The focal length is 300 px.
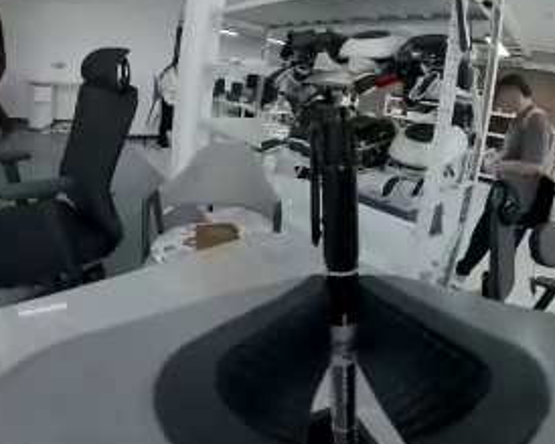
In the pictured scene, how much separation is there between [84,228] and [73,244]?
0.150 metres

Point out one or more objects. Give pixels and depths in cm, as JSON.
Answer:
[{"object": "black marker", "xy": [339, 203], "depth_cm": 10.3}]

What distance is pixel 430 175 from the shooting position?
39.24 inches

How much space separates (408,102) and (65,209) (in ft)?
5.031

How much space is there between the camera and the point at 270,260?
2.140ft

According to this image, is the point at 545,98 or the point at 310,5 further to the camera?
the point at 545,98

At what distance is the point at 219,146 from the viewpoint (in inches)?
53.38

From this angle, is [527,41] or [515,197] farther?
[527,41]

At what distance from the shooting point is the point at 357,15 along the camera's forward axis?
152.6 centimetres

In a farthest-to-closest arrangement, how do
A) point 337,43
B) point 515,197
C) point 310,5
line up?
1. point 310,5
2. point 337,43
3. point 515,197

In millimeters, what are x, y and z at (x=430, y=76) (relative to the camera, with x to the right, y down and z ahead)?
(535, -498, 898)

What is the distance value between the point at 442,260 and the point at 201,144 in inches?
81.63

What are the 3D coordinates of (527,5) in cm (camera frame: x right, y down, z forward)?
(318.2, -262.1, 239.6)

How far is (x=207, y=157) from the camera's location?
1.346m

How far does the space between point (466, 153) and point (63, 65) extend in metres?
5.425

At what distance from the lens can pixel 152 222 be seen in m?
1.252

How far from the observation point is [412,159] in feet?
3.633

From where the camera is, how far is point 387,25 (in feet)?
4.987
